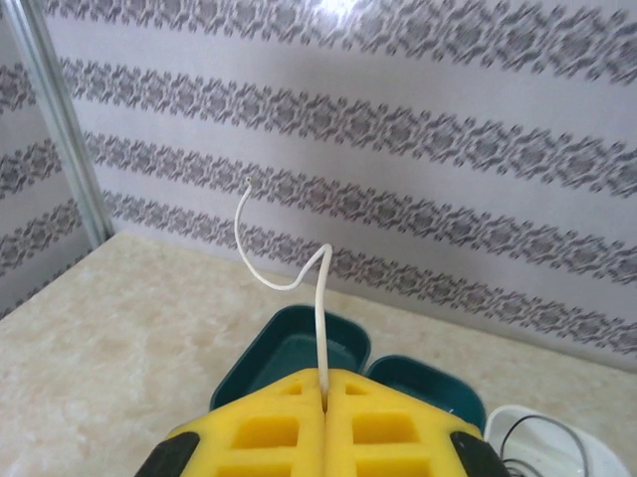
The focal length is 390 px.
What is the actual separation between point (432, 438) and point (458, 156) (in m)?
0.547

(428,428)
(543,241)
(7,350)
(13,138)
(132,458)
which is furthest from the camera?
(13,138)

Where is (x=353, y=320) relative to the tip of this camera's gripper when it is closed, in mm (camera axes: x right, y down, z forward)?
(64, 107, 624)

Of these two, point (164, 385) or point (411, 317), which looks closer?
point (164, 385)

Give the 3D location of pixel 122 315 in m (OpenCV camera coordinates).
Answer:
(-0.353, 0.132, 0.703)

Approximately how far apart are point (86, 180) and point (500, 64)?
31.21 inches

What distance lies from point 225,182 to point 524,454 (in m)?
0.636

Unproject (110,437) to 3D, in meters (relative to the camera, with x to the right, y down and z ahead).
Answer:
(-0.284, 0.267, 0.529)

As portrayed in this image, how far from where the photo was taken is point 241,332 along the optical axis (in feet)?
2.241

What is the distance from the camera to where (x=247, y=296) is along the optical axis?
0.755m

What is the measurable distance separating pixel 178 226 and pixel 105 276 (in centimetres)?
17.5

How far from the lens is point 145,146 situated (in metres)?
0.738

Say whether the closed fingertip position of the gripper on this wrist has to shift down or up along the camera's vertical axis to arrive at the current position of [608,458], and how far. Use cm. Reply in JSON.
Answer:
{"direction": "down", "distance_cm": 23.0}

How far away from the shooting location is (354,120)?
57.7 centimetres

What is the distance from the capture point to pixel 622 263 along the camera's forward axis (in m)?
0.557

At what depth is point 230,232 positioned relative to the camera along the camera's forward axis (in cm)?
78.7

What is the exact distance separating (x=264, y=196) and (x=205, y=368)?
309mm

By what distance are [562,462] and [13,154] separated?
3.257 ft

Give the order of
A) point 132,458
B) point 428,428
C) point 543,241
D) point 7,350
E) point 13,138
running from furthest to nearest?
point 13,138 → point 7,350 → point 543,241 → point 132,458 → point 428,428

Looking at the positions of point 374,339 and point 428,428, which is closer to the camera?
point 428,428

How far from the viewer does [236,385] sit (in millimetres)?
560

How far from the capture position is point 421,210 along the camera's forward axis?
620mm

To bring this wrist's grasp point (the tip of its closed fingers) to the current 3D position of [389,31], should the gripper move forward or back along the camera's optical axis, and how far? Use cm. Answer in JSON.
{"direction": "forward", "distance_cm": 40.3}

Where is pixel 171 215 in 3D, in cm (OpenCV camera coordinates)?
(-30.8, -5.8, 81.8)

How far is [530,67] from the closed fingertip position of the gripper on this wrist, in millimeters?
515

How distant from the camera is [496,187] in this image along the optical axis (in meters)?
0.560

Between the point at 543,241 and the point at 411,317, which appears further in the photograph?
the point at 411,317
